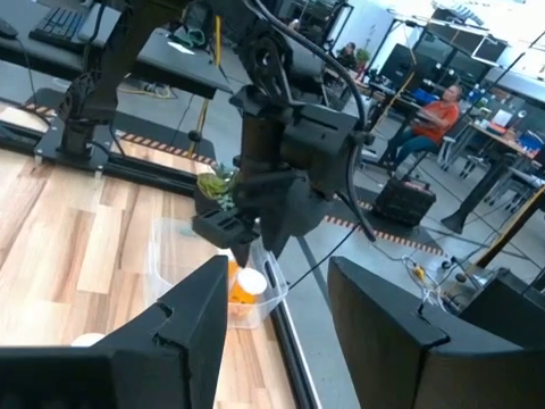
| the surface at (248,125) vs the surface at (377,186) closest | The surface at (248,125) |
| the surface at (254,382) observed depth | 18.9 inches |
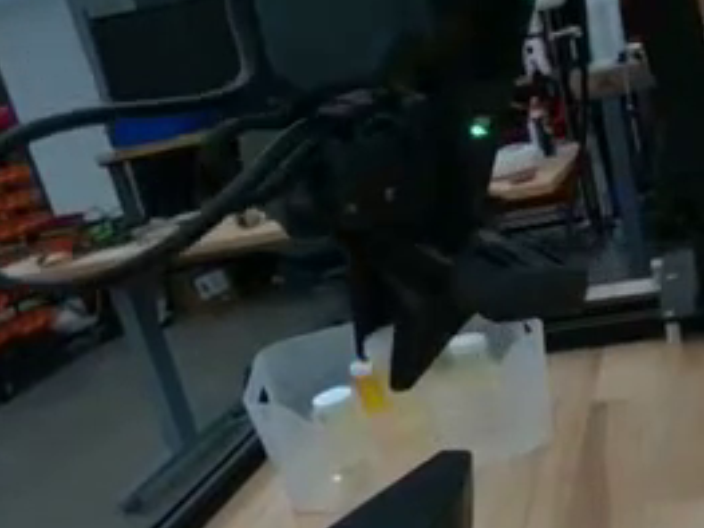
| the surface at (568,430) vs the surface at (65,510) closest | The surface at (568,430) |
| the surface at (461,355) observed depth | 23.1 inches |
